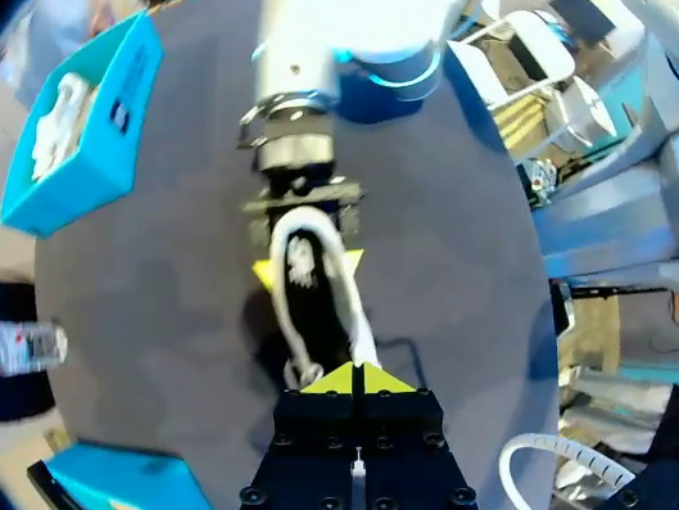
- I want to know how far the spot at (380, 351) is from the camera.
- 327 mm
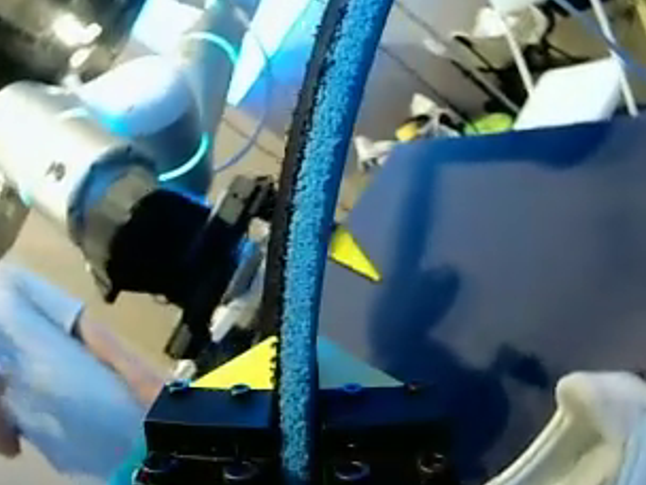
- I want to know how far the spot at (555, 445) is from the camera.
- 219 mm
